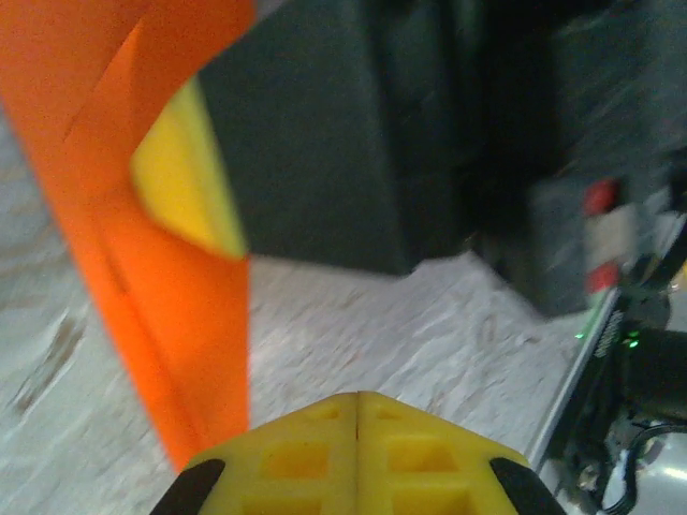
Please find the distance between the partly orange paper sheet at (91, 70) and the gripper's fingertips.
about 106 millimeters
